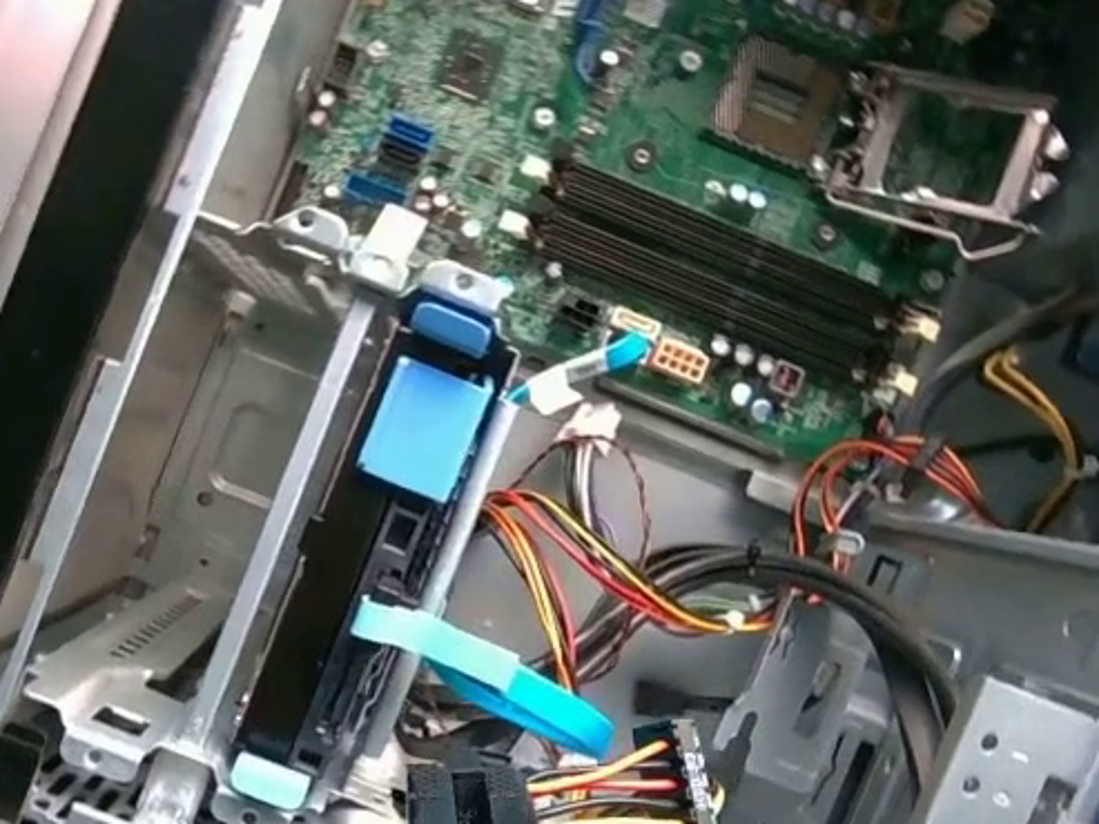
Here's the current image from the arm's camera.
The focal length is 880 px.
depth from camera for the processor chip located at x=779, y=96 The depth is 32.3 centimetres.
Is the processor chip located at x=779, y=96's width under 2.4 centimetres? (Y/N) N
